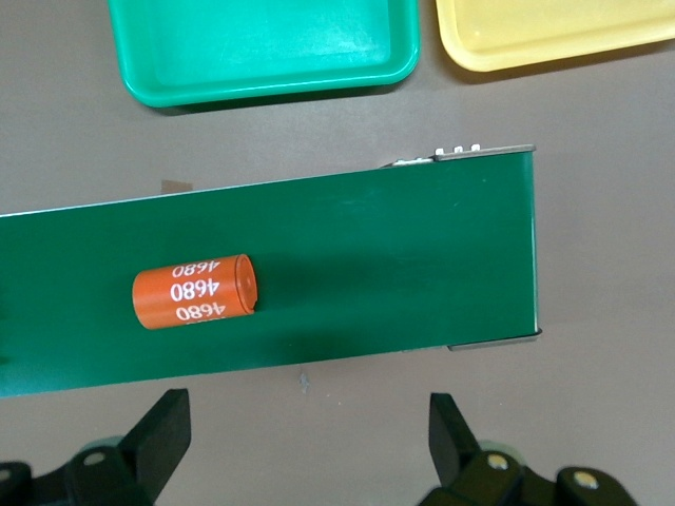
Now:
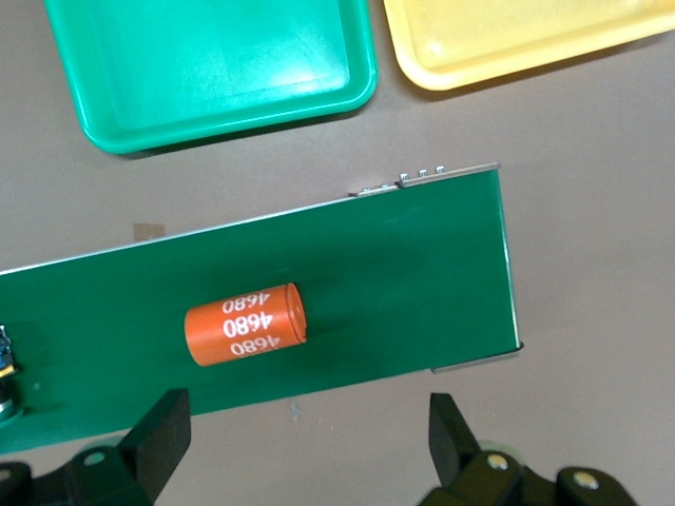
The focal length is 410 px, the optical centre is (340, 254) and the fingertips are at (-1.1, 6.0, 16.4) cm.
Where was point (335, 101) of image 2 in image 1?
[374, 74]
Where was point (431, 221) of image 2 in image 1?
[462, 197]
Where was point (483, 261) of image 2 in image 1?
[509, 242]
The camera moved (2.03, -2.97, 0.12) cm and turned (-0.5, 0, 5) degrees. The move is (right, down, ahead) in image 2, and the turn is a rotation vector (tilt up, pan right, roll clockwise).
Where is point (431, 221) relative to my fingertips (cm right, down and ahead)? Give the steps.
In image 1: (462, 197)
Lens distortion: small
Corrected for the turn = (462, 197) rotated by (0.5, 0, -5) degrees = (457, 183)
Shift in y = 183 − 221 = -38 px
Pixels from centre = 183 − 254 = -71 px
Depth = (focal length × move down − pixels from centre × move ahead) / shift = (410 × (-2.97) − (-71) × 0.12) / (-38) = (-1217.7 − (-8.52)) / (-38) = -1209.18 / (-38) = 31.8 cm
Right of the camera = (x − centre x) × depth / focal length = (431 − 340) × 31.8 / 410 = 7.1 cm
Down from the camera = (y − centre y) × depth / focal length = (221 − 254) × 31.8 / 410 = -2.6 cm
Offset = (right, down, depth) − fingertips = (7.1, -2.6, 31.8) − (-1.1, 6.0, 16.4) = (8.2, -8.6, 15.4) cm
Would the fingertips close on that exact spot? no
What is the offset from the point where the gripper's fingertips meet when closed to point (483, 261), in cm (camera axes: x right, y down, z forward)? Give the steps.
In image 1: (509, 242)
Lens distortion: small
Corrected for the turn = (509, 242) rotated by (0.5, 0, -5) degrees = (507, 224)
Shift in y = 224 − 261 = -37 px
Pixels from centre = 224 − 254 = -30 px
Depth = (focal length × move down − pixels from centre × move ahead) / shift = (410 × (-2.97) − (-30) × 0.12) / (-37) = (-1217.7 − (-3.6)) / (-37) = -1214.1 / (-37) = 32.8 cm
Right of the camera = (x − centre x) × depth / focal length = (483 − 340) × 32.8 / 410 = 11.4 cm
Down from the camera = (y − centre y) × depth / focal length = (261 − 254) × 32.8 / 410 = 0.6 cm
Offset = (right, down, depth) − fingertips = (11.4, 0.6, 32.8) − (-1.1, 6.0, 16.4) = (12.5, -5.4, 16.4) cm
Would the fingertips close on that exact spot? no
